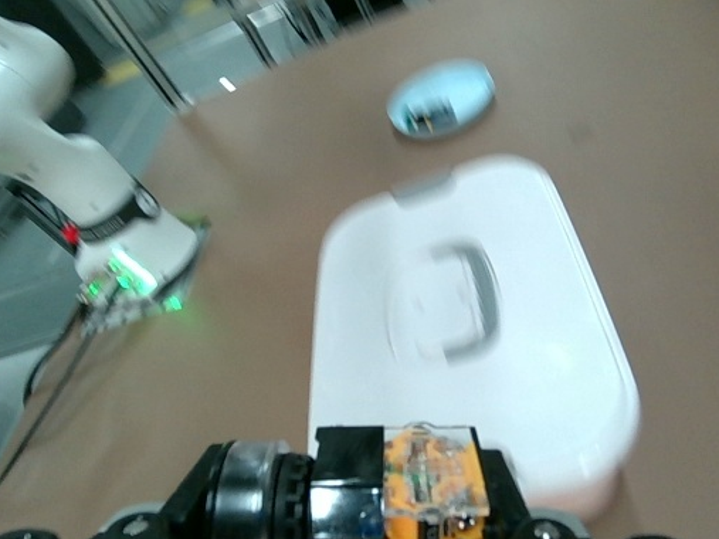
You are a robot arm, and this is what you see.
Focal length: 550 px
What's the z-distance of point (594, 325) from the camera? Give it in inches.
About 15 in.
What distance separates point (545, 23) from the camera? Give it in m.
About 1.00 m.
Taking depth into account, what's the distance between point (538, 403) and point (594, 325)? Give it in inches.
About 3 in.
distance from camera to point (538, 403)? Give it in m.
About 0.37 m.
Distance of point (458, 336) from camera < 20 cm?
No.
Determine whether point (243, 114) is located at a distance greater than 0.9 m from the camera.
Yes.
